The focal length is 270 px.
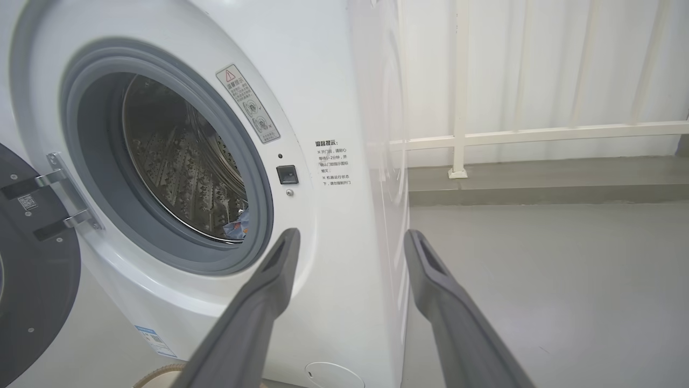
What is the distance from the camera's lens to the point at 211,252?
0.47m

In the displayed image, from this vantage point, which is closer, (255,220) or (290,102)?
(290,102)

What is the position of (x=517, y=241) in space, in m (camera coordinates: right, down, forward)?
(0.548, 0.084, 0.824)

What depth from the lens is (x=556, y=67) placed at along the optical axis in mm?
896

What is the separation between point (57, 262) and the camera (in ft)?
1.33

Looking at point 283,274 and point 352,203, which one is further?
point 352,203

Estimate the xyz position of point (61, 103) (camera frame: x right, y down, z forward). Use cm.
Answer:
(-38.6, -15.2, 33.5)

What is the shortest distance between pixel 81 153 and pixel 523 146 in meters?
1.38

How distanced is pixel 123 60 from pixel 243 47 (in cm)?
16.6

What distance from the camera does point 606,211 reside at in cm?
87.1

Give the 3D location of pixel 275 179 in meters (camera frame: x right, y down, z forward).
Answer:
(-0.082, -0.043, 0.310)

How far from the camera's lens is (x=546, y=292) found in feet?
2.12

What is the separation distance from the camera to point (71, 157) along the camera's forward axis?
0.38 m

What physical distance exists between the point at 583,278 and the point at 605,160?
2.399 ft

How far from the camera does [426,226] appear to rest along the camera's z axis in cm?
98.8

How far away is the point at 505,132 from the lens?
1.04 meters

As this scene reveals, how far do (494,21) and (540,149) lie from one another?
1.778ft

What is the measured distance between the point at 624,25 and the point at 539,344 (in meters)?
1.05

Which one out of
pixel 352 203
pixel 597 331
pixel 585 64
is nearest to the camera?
pixel 352 203

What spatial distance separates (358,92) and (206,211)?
0.47 m

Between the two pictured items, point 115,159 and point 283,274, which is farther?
point 115,159

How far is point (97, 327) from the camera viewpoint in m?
0.76

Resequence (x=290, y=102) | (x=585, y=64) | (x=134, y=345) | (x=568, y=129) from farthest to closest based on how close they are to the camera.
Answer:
(x=568, y=129) → (x=585, y=64) → (x=134, y=345) → (x=290, y=102)
